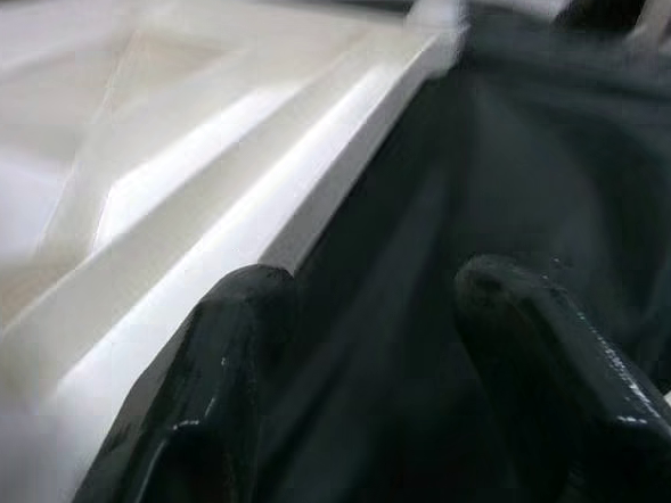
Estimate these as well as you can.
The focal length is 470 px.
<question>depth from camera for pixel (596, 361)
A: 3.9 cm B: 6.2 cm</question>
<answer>B</answer>
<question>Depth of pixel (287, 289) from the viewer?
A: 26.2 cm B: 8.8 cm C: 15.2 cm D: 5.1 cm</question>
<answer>B</answer>
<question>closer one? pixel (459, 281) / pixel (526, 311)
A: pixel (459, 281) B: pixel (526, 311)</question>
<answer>B</answer>
